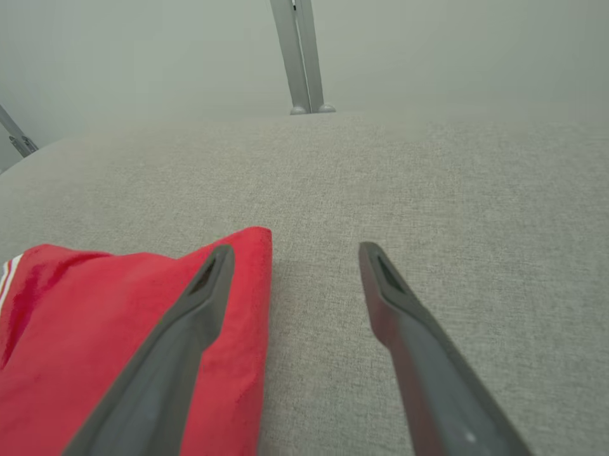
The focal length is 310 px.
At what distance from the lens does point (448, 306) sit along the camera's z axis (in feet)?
0.606

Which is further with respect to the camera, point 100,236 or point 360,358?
point 100,236

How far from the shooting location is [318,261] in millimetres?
219

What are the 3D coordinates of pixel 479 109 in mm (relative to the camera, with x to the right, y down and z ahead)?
(187, -127, 341)

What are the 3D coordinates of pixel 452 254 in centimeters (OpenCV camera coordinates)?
(9.6, 1.7, 20.7)

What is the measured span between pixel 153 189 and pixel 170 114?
593 mm

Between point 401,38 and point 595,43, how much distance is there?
305 millimetres

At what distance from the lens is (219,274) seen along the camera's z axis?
0.092m

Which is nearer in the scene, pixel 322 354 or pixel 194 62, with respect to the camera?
pixel 322 354

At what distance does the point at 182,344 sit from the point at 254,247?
11.6 centimetres

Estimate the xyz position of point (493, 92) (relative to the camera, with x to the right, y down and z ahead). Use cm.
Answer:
(35.3, -25.2, 59.4)

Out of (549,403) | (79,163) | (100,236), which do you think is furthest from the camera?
(79,163)

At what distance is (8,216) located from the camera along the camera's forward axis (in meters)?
0.350

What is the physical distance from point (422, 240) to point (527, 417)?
0.358ft

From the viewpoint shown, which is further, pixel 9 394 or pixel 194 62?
pixel 194 62

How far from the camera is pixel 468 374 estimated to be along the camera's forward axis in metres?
0.065

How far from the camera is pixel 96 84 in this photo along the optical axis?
0.800 metres

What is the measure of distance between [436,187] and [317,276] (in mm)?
122

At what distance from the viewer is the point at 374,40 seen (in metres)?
0.580

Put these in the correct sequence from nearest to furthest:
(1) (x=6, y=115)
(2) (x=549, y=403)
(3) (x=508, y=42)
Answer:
(2) (x=549, y=403) < (3) (x=508, y=42) < (1) (x=6, y=115)

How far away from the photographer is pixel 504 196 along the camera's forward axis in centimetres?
23.5

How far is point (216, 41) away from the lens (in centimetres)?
64.9

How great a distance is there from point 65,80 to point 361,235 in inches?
39.67
